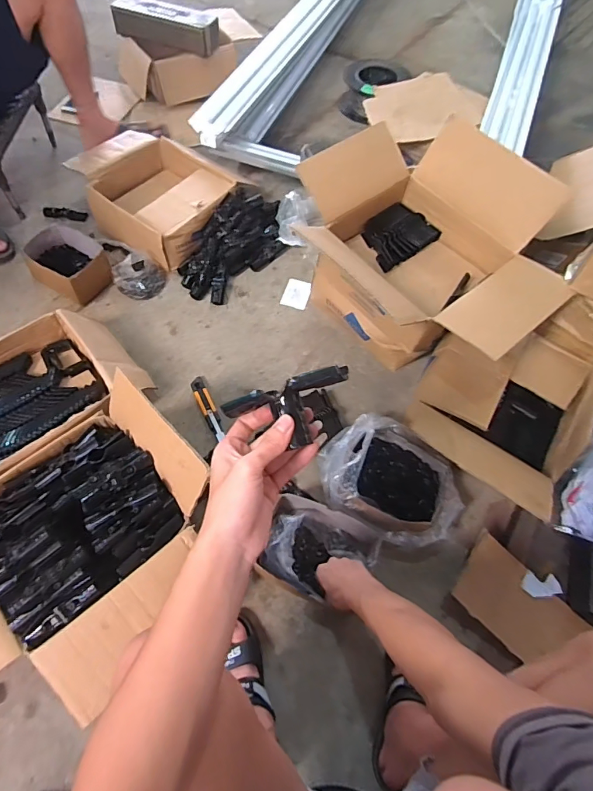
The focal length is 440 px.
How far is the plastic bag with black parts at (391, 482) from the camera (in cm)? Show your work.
Edge pixels: (329, 441), (457, 524)
Physical size ≈ 30.5 cm
Apparent size = √((457 − 329)² + (524 − 441)²) = 153 px
Distance = focal length × physical size ÷ apparent size = 440 × 30.5 ÷ 153 = 87.7 cm
